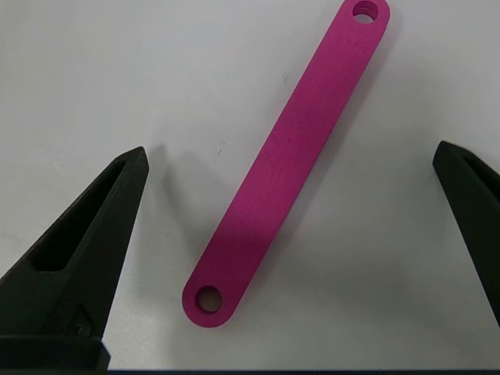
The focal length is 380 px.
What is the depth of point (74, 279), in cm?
7.8
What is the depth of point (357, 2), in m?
0.134
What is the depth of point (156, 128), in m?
0.141
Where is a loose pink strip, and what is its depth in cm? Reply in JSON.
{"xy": [288, 157], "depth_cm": 12.6}
